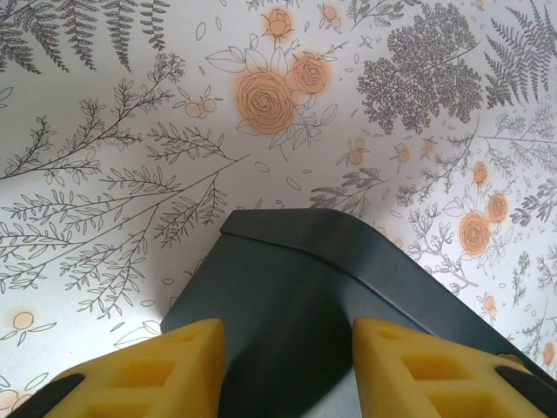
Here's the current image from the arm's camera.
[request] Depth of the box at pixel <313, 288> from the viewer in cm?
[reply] 9.4 cm
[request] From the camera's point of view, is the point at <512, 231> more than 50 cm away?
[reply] Nope
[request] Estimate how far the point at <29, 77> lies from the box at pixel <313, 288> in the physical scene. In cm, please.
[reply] 18.0 cm
